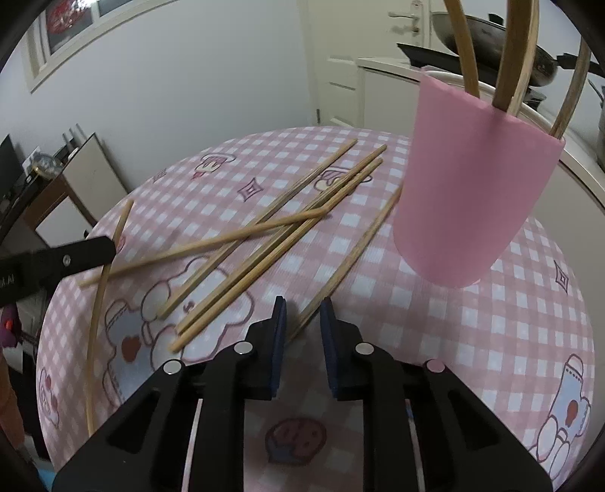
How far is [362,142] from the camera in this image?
23.9cm

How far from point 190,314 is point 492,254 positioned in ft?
0.593

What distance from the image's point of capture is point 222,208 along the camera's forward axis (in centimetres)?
19.3

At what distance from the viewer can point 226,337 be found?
12.3 centimetres

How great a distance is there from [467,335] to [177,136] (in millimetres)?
1538

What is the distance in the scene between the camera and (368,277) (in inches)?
5.41

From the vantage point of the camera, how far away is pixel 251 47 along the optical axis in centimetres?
98.1

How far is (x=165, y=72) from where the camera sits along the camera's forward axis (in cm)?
85.3

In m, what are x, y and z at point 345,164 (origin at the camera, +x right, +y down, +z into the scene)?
(0.042, -0.079, 0.213)

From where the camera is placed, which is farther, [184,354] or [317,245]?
[317,245]

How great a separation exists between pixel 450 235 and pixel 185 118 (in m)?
1.476

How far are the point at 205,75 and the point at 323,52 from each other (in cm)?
69.1

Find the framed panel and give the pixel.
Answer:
[70, 22]

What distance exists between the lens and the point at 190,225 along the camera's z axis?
0.609 feet

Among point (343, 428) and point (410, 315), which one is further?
point (410, 315)

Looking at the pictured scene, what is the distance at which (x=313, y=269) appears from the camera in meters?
0.146

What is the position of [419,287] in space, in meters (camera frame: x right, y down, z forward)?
(0.072, 0.025, 0.128)

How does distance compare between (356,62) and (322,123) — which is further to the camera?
(322,123)
